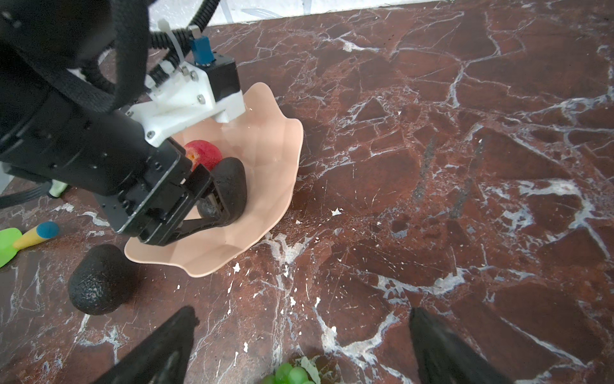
[request] A list of the two items meant to run from right to left was accidentally written left to right. Which item heads that mistaken list, the red fruit @ (203, 152) or the pebbly black avocado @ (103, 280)?
a. the pebbly black avocado b. the red fruit
[reply] a
[request] Rotating the picture 90 degrees counterclockwise, which would sit farther right, the red fruit @ (203, 152) or the pebbly black avocado?
a. the pebbly black avocado b. the red fruit
[reply] a
[request] Wedging a spacer between the red fruit @ (203, 152) and the pebbly black avocado, should it be placed just left or right of the pebbly black avocado in the image?
a. right b. left
[reply] a
